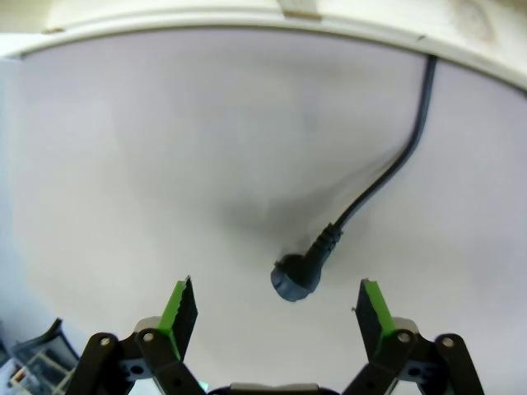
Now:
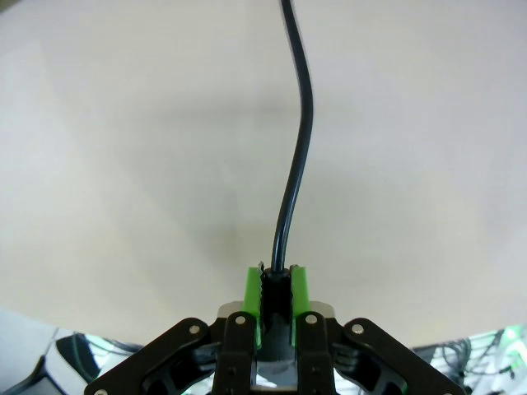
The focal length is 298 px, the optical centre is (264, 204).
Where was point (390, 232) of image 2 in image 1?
hidden
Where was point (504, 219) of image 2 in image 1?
[496, 351]
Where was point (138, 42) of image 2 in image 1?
[220, 157]
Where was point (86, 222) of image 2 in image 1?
[150, 286]
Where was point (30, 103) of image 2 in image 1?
[98, 168]
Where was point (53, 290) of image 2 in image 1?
[106, 318]
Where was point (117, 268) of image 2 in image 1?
hidden
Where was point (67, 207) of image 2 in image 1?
[133, 270]
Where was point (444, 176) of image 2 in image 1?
[457, 321]
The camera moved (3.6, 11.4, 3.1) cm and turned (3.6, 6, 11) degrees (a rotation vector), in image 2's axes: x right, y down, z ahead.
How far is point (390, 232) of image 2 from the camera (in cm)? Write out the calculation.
Match in image 1: hidden, so can't triangulate
Estimated depth ≈ 22.8 cm
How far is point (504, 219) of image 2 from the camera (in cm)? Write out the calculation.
Match in image 1: (496, 351)
Lens distortion: too large to triangulate
Estimated depth ≈ 21.6 cm
